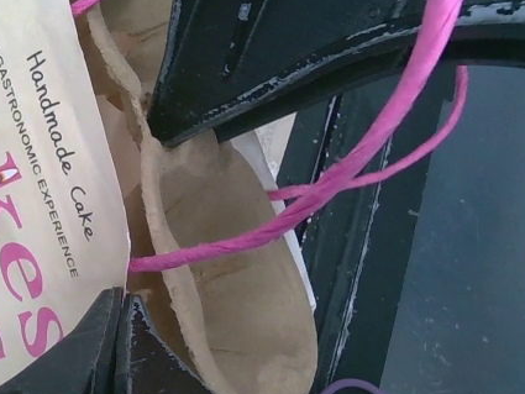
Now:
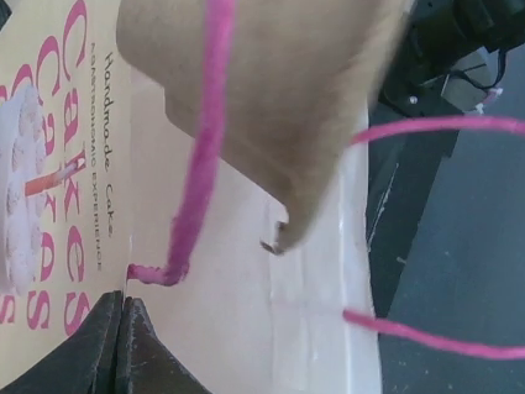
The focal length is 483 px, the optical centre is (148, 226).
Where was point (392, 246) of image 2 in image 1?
[401, 199]
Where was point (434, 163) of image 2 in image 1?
[435, 109]
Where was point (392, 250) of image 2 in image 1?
[401, 203]
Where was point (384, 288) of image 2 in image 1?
[399, 243]
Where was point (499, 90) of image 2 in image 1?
hidden
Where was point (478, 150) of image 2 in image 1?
[481, 90]
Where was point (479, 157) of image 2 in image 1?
[484, 98]
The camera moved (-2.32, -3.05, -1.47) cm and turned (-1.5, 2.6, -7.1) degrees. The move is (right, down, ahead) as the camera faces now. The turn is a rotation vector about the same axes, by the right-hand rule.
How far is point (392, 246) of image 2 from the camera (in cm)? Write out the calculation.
Match in image 1: (401, 199)
Lens distortion: small
Corrected for the turn = (401, 199) rotated by (1.5, -2.6, 7.1) degrees = (376, 217)
Parallax in y = 217 - 246 = -29 px
Pixels from centre = 217 - 226 = -9 px
Depth = (focal length * move down - pixels from centre * move ahead) / parallax = (483 * (-3.05) - (-9) * (-1.47)) / (-29) = (-1473.15 - 13.23) / (-29) = -1486.38 / (-29) = 51.3 cm
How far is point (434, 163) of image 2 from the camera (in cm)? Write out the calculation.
Match in image 1: (435, 109)
Lens distortion: small
Corrected for the turn = (435, 109) rotated by (1.5, -2.6, 7.1) degrees = (420, 133)
Parallax in y = 133 - 163 = -30 px
Pixels from centre = 133 - 226 = -93 px
Depth = (focal length * move down - pixels from centre * move ahead) / parallax = (483 * (-3.05) - (-93) * (-1.47)) / (-30) = (-1473.15 - 136.71) / (-30) = -1609.86 / (-30) = 53.7 cm
